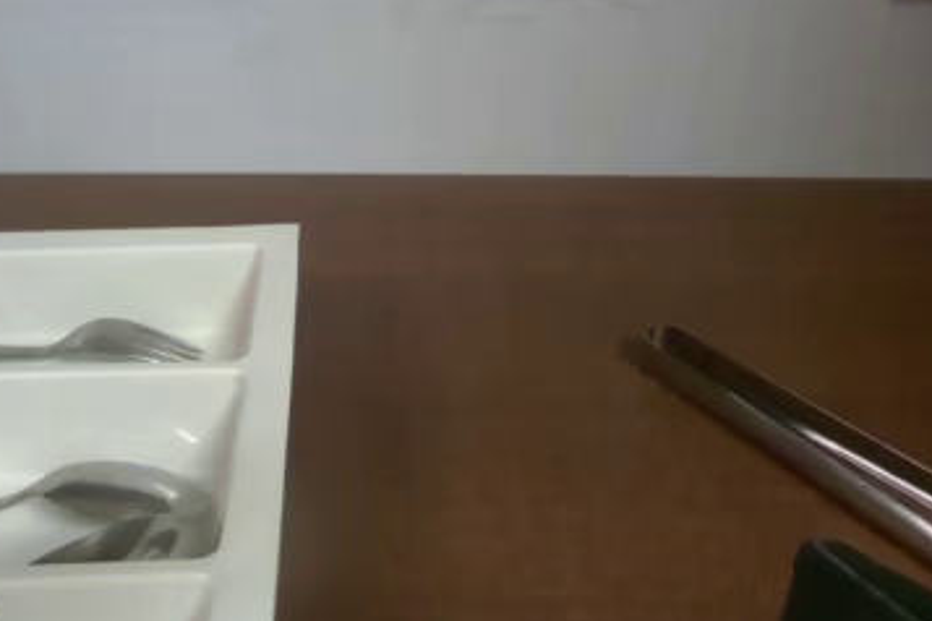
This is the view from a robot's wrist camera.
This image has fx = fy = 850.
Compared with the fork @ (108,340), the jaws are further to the right in the image.
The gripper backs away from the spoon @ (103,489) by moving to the right.
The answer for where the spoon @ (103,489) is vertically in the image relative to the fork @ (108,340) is down.
